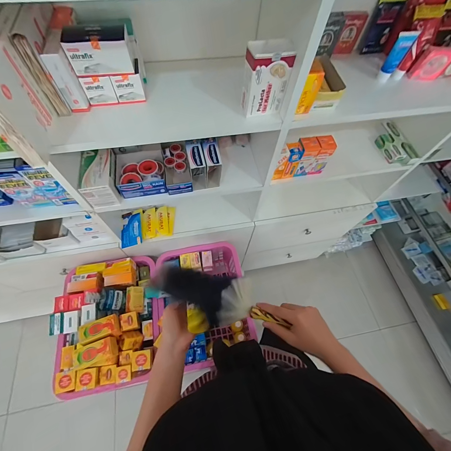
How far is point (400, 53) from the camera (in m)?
0.508
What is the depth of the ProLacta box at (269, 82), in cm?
44.1
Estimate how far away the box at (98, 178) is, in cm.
60.4
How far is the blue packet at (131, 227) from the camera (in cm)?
80.4
